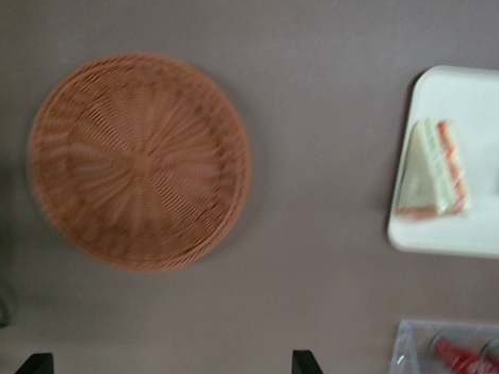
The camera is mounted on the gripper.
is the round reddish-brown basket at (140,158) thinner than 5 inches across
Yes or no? no
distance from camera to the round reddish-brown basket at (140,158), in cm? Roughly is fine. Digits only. 59
